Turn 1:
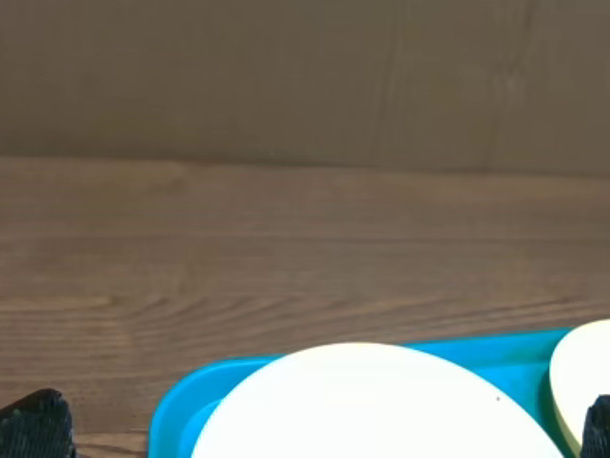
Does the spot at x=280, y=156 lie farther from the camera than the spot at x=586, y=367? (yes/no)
Yes.
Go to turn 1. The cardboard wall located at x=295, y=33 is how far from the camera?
Around 53.7 cm.
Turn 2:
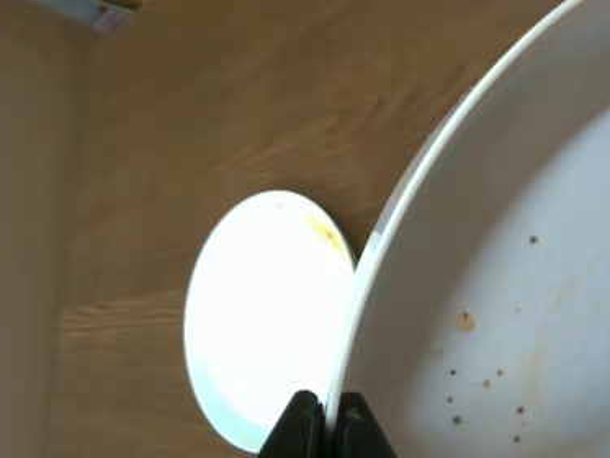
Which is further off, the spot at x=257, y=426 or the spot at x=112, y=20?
The spot at x=112, y=20.
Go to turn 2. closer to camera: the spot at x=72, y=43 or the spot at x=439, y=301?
The spot at x=439, y=301.
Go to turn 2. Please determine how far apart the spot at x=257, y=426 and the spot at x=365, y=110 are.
Around 24.0 cm.
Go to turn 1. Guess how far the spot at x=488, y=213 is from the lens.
Around 55.0 cm.
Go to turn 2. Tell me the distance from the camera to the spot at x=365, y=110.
Around 37.9 cm.
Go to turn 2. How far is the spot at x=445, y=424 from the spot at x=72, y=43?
Around 79.3 cm.
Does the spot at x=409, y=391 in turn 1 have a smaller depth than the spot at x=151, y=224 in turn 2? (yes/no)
Yes.
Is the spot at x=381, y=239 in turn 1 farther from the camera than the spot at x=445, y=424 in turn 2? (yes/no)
Yes.
